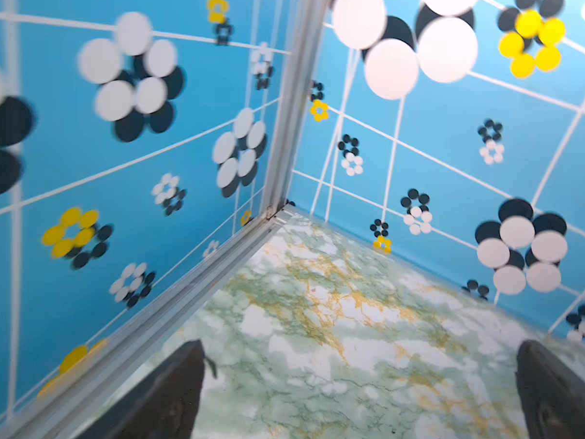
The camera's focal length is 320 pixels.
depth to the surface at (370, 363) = 16.9 inches.
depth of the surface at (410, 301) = 20.5 inches.
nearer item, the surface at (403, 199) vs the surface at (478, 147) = The surface at (478, 147).
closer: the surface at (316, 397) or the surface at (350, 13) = The surface at (316, 397).
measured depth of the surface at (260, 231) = 24.4 inches.
